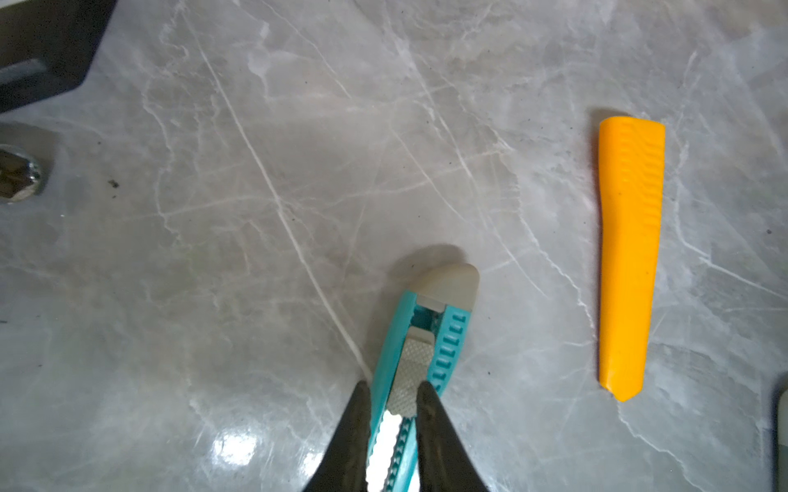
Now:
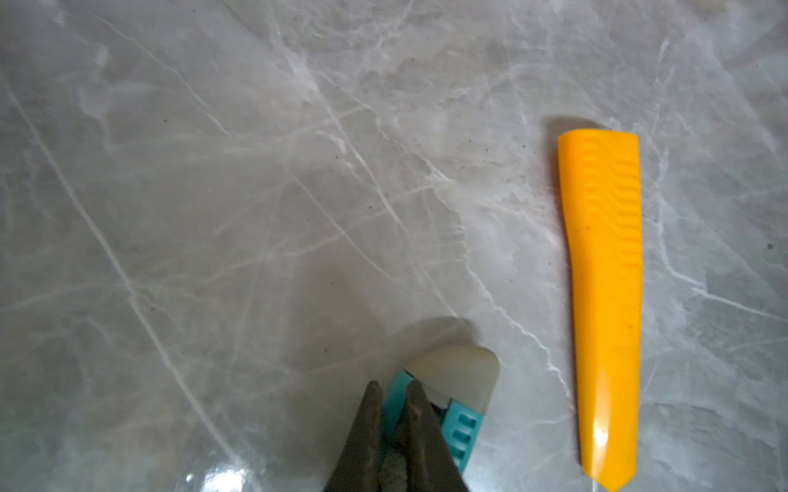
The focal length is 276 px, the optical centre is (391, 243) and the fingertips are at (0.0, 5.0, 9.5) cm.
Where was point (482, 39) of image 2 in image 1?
[543, 40]
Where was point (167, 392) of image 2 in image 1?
[300, 280]
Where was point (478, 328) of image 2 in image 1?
[526, 265]
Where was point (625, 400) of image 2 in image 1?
[637, 331]
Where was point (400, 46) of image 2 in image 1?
[480, 40]
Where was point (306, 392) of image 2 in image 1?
[396, 294]
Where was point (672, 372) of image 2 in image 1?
[676, 321]
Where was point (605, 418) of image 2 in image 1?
[620, 343]
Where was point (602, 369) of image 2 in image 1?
[621, 305]
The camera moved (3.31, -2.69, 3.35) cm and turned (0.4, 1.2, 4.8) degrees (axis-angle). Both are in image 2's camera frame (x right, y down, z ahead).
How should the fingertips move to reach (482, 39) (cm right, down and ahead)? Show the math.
Same point in image 1: (543, 40)
Lens distortion: small
Corrected for the turn = (543, 40) rotated by (-0.4, -1.2, -4.8) degrees = (518, 34)
Disparity in x = 518 − 482 = 36 px
Pixels from centre = 518 − 391 = 127 px
Depth = (focal length × move right − pixels from centre × move ahead) / disparity = (276 × 3.31 − 127 × 3.35) / 36 = (913.56 − 425.45) / 36 = 488.11 / 36 = 13.6 cm
Right of the camera ≈ 4.4 cm
Down from the camera ≈ -9.4 cm
Offset = (right, down, depth) − fingertips = (4.4, -9.4, 13.6) − (0.0, 5.0, 9.5) = (4.4, -14.4, 4.1) cm
Between the fingers? no
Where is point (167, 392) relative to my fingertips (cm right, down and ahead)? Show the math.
Same point in image 1: (300, 280)
Lens distortion: small
Corrected for the turn = (300, 280) rotated by (-0.4, -1.2, -4.8) degrees = (297, 290)
Disparity in x = 297 − 167 = 130 px
Pixels from centre = 297 − 391 = -94 px
Depth = (focal length × move right − pixels from centre × move ahead) / disparity = (276 × 3.31 − (-94) × 3.35) / 130 = (913.56 − (-314.9)) / 130 = 1228.46 / 130 = 9.4 cm
Right of the camera ≈ -7.7 cm
Down from the camera ≈ 4.8 cm
Offset = (right, down, depth) − fingertips = (-7.7, 4.8, 9.4) − (0.0, 5.0, 9.5) = (-7.7, -0.2, -0.1) cm
Between the fingers? no
